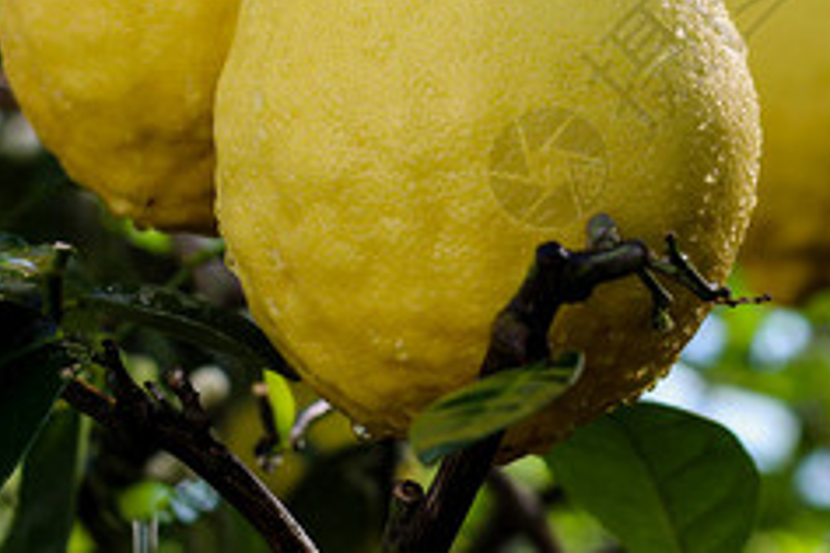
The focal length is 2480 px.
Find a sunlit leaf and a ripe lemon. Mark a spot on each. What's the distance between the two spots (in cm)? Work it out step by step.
Sunlit leaf: at (492, 407), depth ≈ 36.0 cm
Ripe lemon: at (474, 120), depth ≈ 38.5 cm
Gap across the image ≈ 4.1 cm
Depth gap = 38.5 - 36.0 = 2.5 cm
Distance = sqrt(gap across the image^2 + depth gap^2) = sqrt(4.1^2 + 2.5^2) = 4.8 cm
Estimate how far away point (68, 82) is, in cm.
45.0
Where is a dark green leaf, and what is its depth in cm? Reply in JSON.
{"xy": [183, 320], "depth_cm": 44.2}
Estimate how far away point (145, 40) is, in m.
0.442
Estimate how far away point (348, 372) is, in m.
0.406
